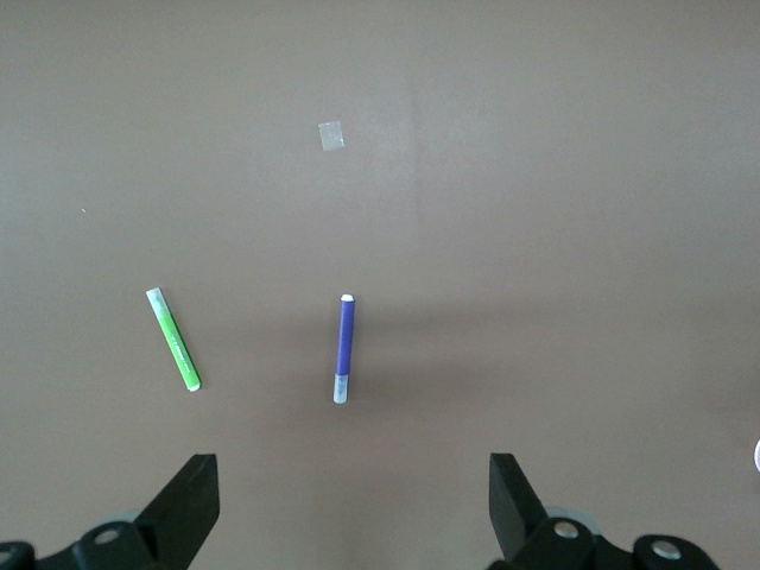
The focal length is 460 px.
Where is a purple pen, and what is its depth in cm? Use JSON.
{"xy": [347, 302], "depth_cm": 54.1}
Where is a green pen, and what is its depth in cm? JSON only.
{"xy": [157, 299], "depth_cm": 54.5}
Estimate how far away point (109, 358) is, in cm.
56.4
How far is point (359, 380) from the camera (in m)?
0.564
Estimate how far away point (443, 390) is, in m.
0.564
